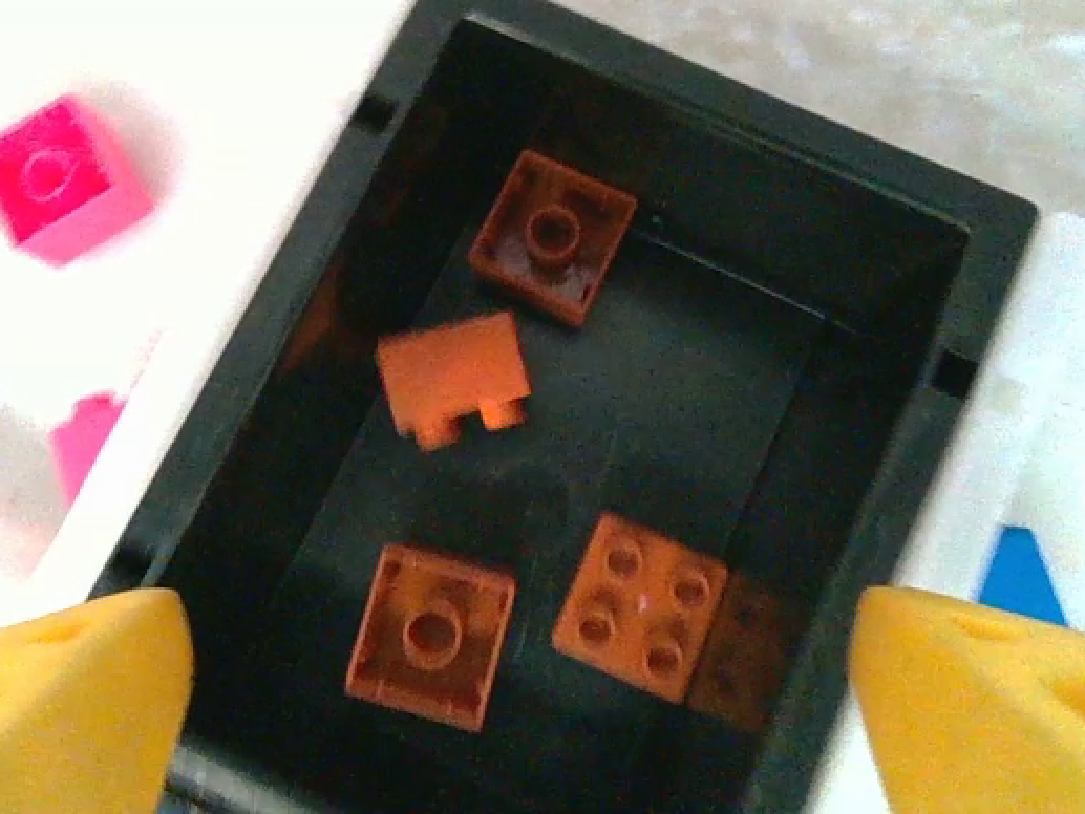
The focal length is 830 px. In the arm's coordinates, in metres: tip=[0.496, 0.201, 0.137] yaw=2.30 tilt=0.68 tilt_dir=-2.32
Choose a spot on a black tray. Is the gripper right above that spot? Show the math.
Black tray: pixel (756, 393)
Spot straight below the gripper: (551, 565)
Error right in the picture: about 0.054 m
Error up in the picture: about 0.043 m
Picture right, in the arm's axes = (cos(yaw), sin(yaw)) = (cos(2.30), sin(2.30)) = (-0.666, 0.746)
Picture up, in the arm's axes = (-sin(yaw), cos(yaw)) = (-0.746, -0.666)
Move = error right * picture right + error up * picture up = 0.054 * (-0.666, 0.746) + 0.043 * (-0.746, -0.666) = (-0.068, 0.012) m
New position = tip + move = (0.496, 0.201) + (-0.068, 0.012) = (0.428, 0.213) m
Distance to move = sqrt((-0.068)^2 + 0.012^2) = 0.069 m
Lined up (within 0.02 m)? 0.069 >= 0.02, so no
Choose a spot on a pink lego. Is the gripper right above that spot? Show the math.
Pink lego: pixel (61, 183)
Spot straight below the gripper: (551, 565)
Error right in the picture: about -0.124 m
Error up in the picture: about 0.096 m
Picture right, in the arm's axes = (cos(yaw), sin(yaw)) = (cos(2.30), sin(2.30)) = (-0.666, 0.746)
Picture up, in the arm's axes = (-sin(yaw), cos(yaw)) = (-0.746, -0.666)
Move = error right * picture right + error up * picture up = -0.124 * (-0.666, 0.746) + 0.096 * (-0.746, -0.666) = (0.011, -0.156) m
New position = tip + move = (0.496, 0.201) + (0.011, -0.156) = (0.507, 0.045) m
Distance to move = sqrt(0.011^2 + (-0.156)^2) = 0.156 m
Lined up (within 0.02 m)? 0.156 >= 0.02, so no
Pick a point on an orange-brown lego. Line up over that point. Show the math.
Orange-brown lego: pixel (435, 619)
Spot straight below the gripper: (551, 565)
Error right in the picture: about -0.026 m
Error up in the picture: about -0.010 m
Picture right, in the arm's axes = (cos(yaw), sin(yaw)) = (cos(2.30), sin(2.30)) = (-0.666, 0.746)
Picture up, in the arm's axes = (-sin(yaw), cos(yaw)) = (-0.746, -0.666)
Move = error right * picture right + error up * picture up = -0.026 * (-0.666, 0.746) + (-0.010) * (-0.746, -0.666) = (0.025, -0.013) m
New position = tip + move = (0.496, 0.201) + (0.025, -0.013) = (0.521, 0.188) m
Distance to move = sqrt(0.025^2 + (-0.013)^2) = 0.028 m
Lined up before the move (within 0.02 m)? 0.028 >= 0.02, so no
